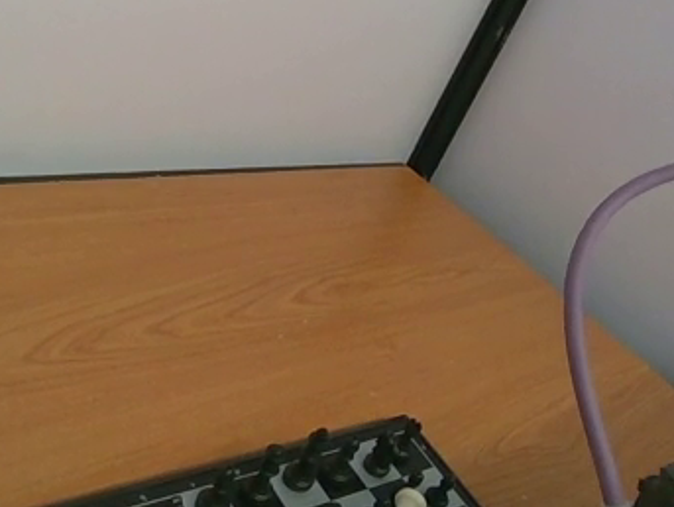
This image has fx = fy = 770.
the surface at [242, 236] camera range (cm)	71
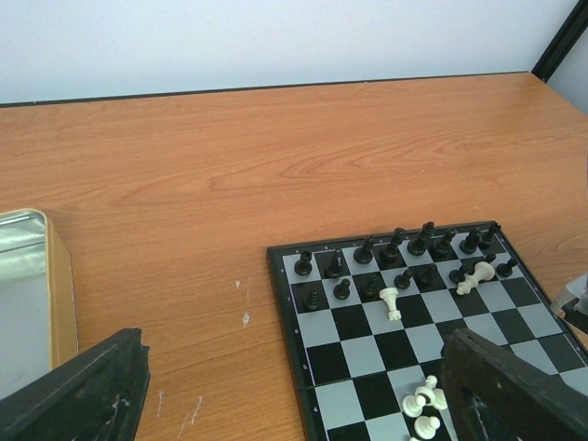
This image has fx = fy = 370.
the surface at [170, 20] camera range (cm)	51
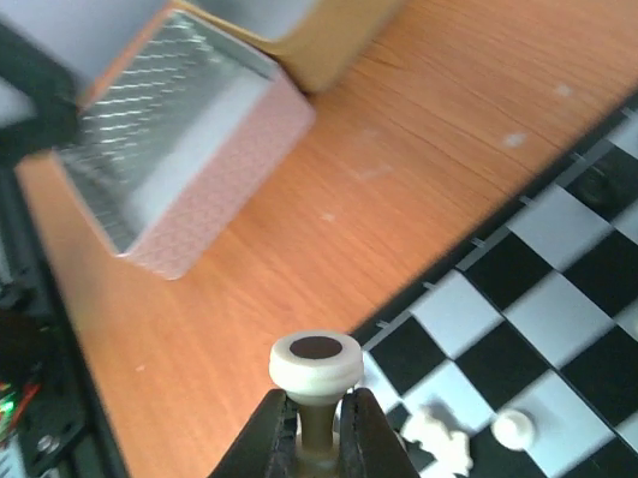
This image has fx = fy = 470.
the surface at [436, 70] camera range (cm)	32
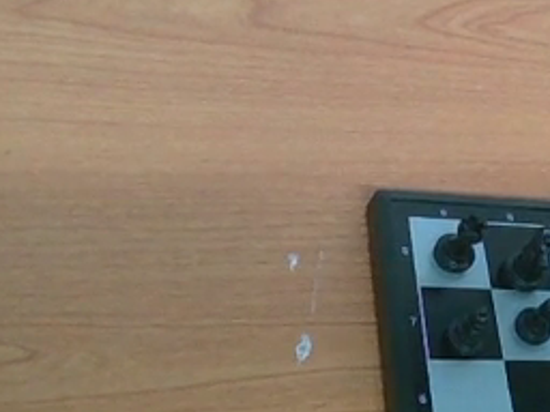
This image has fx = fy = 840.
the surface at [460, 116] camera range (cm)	41
